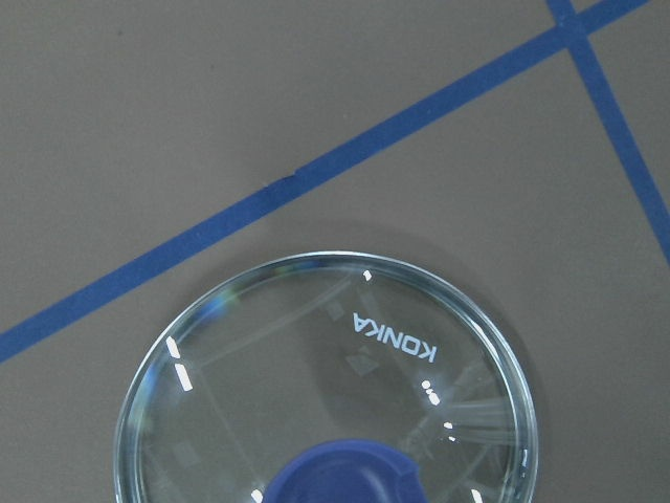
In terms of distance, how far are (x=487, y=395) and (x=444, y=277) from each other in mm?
56

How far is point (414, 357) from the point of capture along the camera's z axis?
0.697 feet

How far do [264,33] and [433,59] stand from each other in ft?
0.234

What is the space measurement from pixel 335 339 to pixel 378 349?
0.019 m

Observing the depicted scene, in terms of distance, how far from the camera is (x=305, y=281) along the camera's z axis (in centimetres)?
20.6

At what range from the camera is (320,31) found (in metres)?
0.200

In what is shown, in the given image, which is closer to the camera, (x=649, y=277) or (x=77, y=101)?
(x=77, y=101)

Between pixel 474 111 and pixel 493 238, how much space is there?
0.055 metres

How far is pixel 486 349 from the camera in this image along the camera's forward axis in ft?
0.705

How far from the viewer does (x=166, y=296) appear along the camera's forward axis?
202 mm

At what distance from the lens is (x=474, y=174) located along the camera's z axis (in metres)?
0.211

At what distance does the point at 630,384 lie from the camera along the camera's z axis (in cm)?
22.5

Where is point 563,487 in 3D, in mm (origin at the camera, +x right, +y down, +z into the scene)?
(106, 108, 224)

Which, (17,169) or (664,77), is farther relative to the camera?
(664,77)

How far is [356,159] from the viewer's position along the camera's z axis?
20.6 cm

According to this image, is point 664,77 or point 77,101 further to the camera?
point 664,77

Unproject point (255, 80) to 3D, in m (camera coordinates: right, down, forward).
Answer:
(-0.032, -0.071, 0.199)

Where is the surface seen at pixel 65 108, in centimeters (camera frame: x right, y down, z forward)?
(-10.7, -5.8, 19.2)

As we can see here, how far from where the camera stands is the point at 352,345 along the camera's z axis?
0.689 feet

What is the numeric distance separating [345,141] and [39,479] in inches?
7.55

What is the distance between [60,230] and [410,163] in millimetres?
147
